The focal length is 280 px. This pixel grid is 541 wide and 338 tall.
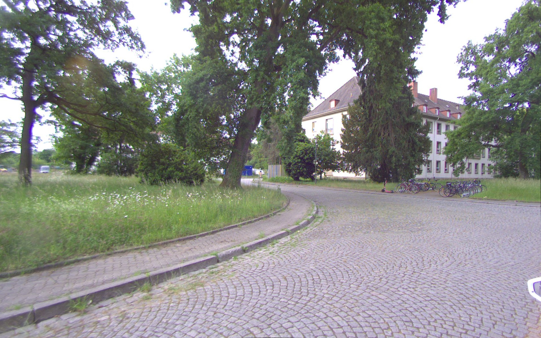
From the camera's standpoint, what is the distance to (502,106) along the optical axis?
105ft

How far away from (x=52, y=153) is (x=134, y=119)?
90.9 feet

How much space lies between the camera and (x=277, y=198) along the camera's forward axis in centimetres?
1365

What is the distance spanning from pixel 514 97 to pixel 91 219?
40.2m

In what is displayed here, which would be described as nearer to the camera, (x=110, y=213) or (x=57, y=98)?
(x=110, y=213)

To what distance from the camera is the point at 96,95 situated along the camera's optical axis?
18.1 meters

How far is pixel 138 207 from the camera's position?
260 inches

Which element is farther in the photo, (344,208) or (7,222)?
(344,208)

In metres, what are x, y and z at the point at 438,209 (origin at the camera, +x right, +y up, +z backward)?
(6.76, -1.52, -11.29)

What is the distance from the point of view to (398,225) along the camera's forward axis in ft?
26.8

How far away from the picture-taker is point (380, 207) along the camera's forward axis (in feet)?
39.8

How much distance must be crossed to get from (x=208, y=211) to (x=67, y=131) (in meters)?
40.0

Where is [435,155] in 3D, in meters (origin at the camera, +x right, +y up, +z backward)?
(31.09, 2.85, -52.99)

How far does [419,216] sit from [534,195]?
1332 centimetres

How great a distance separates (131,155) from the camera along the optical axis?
1504 inches

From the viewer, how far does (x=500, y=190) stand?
1844cm

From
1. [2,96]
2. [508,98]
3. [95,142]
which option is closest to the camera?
[2,96]

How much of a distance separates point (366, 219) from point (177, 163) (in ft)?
61.0

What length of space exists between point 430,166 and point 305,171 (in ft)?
98.1

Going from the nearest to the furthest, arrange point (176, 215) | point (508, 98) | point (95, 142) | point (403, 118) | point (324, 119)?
point (176, 215)
point (403, 118)
point (508, 98)
point (95, 142)
point (324, 119)

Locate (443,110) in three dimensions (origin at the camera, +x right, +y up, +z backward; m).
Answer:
(34.74, 11.85, -56.40)

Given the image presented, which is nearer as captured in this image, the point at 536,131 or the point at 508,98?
the point at 508,98

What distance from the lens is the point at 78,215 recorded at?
570cm
